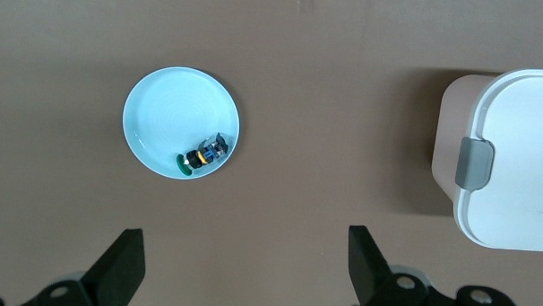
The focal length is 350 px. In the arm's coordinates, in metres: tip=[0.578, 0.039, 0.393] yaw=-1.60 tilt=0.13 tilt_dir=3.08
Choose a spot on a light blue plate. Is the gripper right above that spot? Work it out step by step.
Light blue plate: pixel (176, 107)
Going straight down, the gripper lands at: (265, 85)
Offset right in the picture ~ -0.145 m
Offset up in the picture ~ -0.033 m
Picture right, in the arm's axes = (cos(yaw), sin(yaw)) = (cos(-1.60), sin(-1.60)) = (-0.029, -1.000)
Picture up, in the arm's axes = (-sin(yaw), cos(yaw)) = (1.000, -0.029)
Move = offset right * picture right + offset up * picture up = -0.145 * (-0.029, -1.000) + (-0.033) * (1.000, -0.029) = (-0.029, 0.146) m
Goal = tip + move = (0.578, 0.039) + (-0.029, 0.146) = (0.549, 0.185) m
Length of the move = sqrt((-0.029)**2 + 0.146**2) = 0.149 m
Lined up (within 0.02 m)? 0.149 >= 0.02, so no
